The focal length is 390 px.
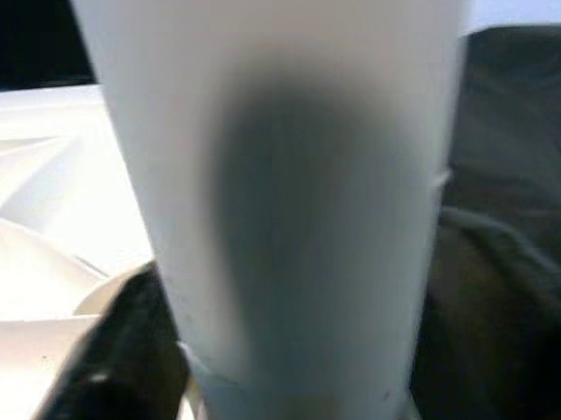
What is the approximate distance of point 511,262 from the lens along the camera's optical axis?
64 millimetres

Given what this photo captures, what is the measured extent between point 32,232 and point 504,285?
9.93 inches

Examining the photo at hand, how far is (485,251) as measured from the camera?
6.5 cm

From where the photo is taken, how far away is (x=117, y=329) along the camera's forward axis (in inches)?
2.37

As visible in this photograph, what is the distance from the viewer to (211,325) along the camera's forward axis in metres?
0.056

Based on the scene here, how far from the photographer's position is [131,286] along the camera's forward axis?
66mm

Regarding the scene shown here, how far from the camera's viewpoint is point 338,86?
0.147ft

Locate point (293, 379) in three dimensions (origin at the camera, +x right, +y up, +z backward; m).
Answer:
(0.002, -0.024, -0.056)

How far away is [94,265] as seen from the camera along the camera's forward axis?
213mm

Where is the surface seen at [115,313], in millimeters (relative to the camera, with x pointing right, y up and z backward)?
(-26, -16, -62)

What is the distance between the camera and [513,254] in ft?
0.212

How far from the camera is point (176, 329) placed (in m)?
0.064

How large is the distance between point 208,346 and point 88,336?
1.9cm

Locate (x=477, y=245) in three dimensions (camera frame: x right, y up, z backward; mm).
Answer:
(32, -6, -64)
